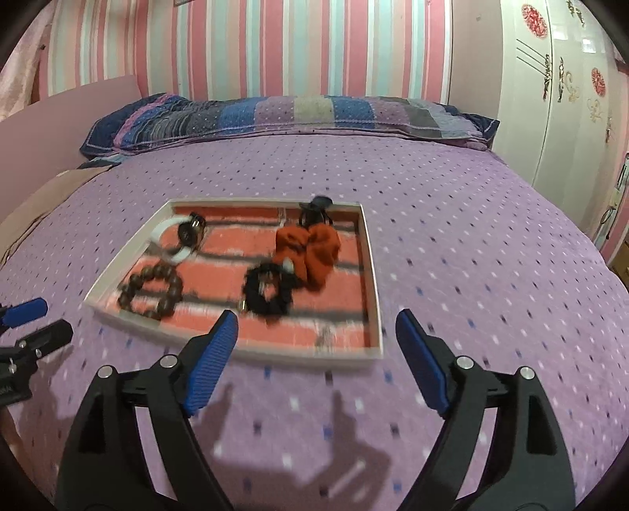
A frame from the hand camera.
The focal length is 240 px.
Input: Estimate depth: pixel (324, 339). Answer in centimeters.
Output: I'd say 21.7cm.
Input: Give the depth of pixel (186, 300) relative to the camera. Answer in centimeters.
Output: Roughly 24.6cm.
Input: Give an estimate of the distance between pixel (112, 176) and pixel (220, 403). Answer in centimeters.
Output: 92.9cm or so.
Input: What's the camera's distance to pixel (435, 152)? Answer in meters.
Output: 0.758m or so.
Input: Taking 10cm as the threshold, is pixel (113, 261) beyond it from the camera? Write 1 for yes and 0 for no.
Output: 1
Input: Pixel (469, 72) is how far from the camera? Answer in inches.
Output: Approximately 35.6in.
